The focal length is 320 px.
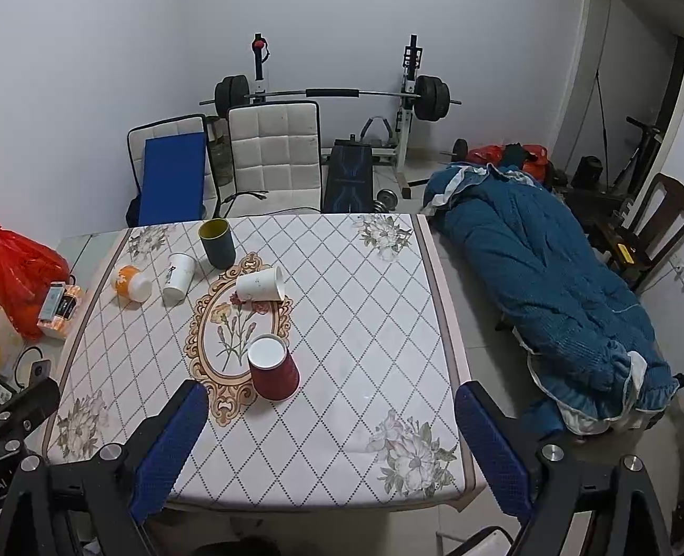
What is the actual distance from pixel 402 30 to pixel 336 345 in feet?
6.94

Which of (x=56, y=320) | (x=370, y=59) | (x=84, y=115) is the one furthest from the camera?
(x=370, y=59)

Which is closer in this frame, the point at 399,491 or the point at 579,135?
the point at 399,491

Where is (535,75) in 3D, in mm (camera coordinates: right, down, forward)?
(1558, -1635, 1851)

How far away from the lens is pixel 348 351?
1.959ft

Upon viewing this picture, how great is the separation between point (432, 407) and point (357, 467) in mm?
171

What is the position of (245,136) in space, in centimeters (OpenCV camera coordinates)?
(-42.1, -63.5, 129.7)

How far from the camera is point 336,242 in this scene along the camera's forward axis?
2.604 ft

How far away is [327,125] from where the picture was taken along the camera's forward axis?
226.4cm

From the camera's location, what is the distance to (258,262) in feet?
2.43

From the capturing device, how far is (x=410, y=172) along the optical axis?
245.8 centimetres

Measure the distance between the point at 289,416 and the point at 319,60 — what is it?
85.22 inches

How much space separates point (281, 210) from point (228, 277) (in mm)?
737

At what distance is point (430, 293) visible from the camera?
2.289 ft

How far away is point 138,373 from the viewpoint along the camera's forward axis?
533 millimetres

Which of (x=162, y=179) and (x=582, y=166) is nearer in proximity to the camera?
(x=162, y=179)

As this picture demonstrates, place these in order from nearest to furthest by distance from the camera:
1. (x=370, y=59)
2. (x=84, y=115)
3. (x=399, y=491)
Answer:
(x=399, y=491) < (x=84, y=115) < (x=370, y=59)

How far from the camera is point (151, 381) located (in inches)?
20.73

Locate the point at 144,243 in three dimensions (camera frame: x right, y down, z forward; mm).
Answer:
(-554, -103, 783)

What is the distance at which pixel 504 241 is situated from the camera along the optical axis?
4.585 ft

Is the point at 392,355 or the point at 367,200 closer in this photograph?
the point at 392,355

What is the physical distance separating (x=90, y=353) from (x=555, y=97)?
3286 mm

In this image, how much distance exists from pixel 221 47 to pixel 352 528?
2.69 meters
